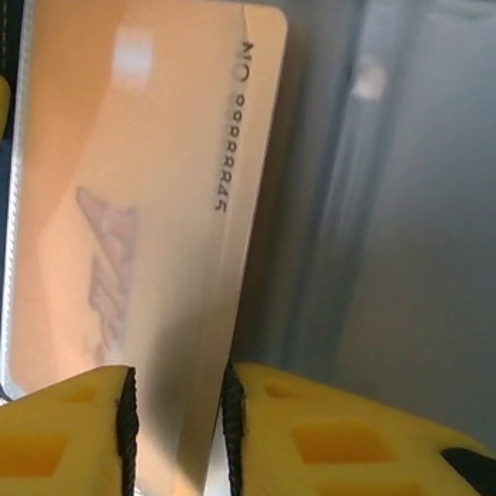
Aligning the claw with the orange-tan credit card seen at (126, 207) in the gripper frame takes 0.9 centimetres left and 2.5 centimetres up.
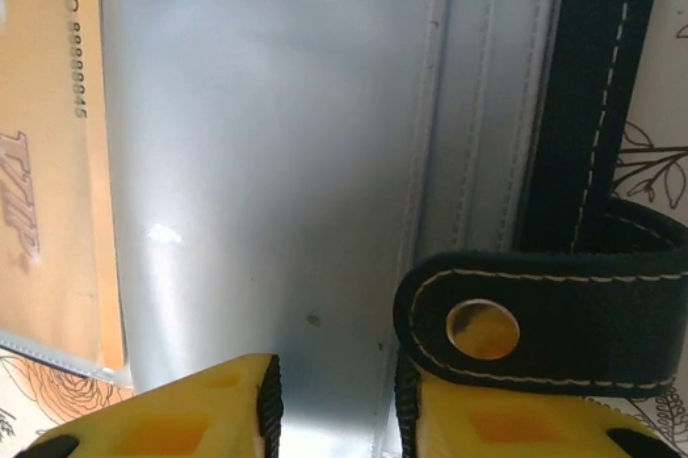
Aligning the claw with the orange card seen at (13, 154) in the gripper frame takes 6.8 centimetres left and 3.1 centimetres up.
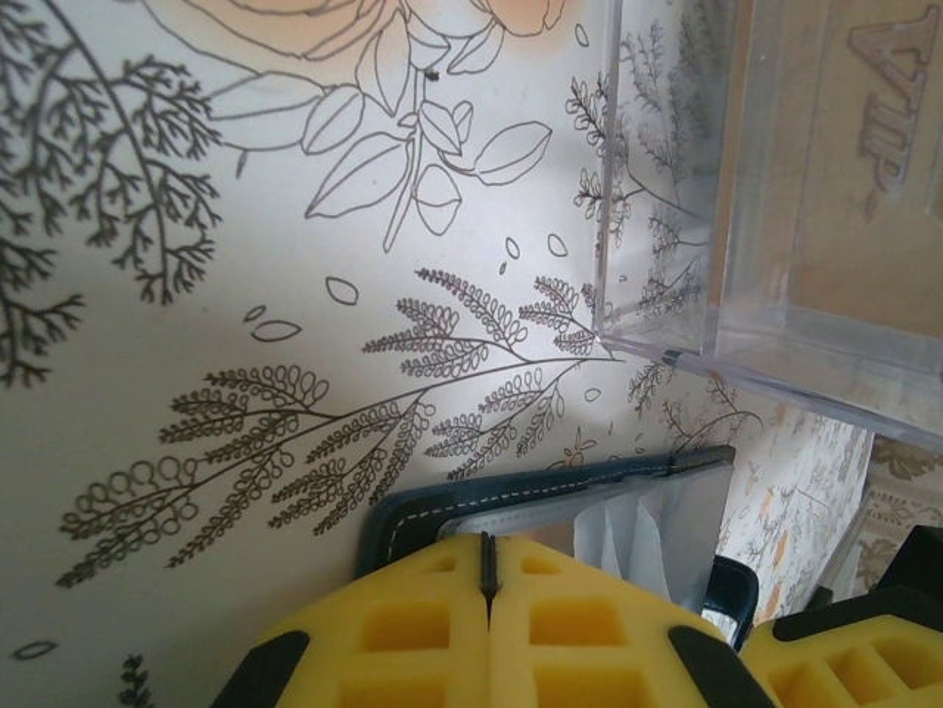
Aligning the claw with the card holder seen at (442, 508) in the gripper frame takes 0.7 centimetres left and 0.8 centimetres up.
